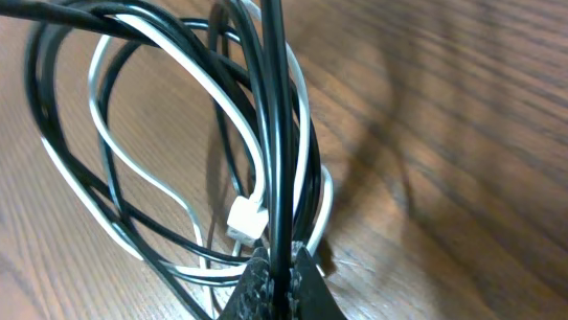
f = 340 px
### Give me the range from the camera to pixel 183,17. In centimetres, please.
About 24.7 centimetres

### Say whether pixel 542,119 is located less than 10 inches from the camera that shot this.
Yep

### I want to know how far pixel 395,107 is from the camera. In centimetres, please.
About 16.6 centimetres

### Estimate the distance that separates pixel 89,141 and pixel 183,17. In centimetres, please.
About 11.7 centimetres

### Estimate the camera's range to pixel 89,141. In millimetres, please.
About 251 millimetres

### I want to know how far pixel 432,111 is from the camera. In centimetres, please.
About 15.9 centimetres

